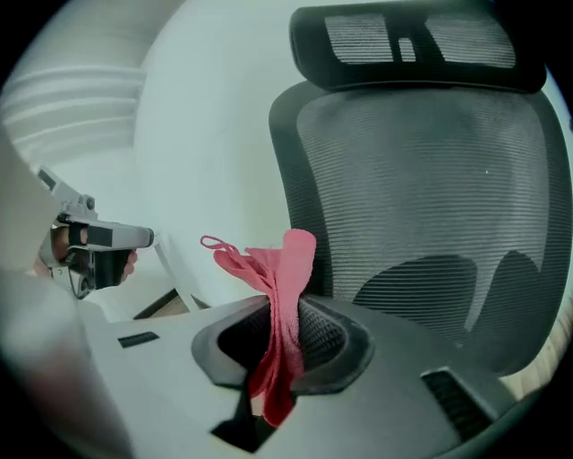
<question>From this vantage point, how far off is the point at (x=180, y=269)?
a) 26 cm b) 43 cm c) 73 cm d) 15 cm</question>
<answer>c) 73 cm</answer>
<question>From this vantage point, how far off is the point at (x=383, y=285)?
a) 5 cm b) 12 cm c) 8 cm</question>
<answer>b) 12 cm</answer>
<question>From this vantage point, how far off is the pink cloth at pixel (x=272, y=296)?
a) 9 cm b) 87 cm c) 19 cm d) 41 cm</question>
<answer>a) 9 cm</answer>
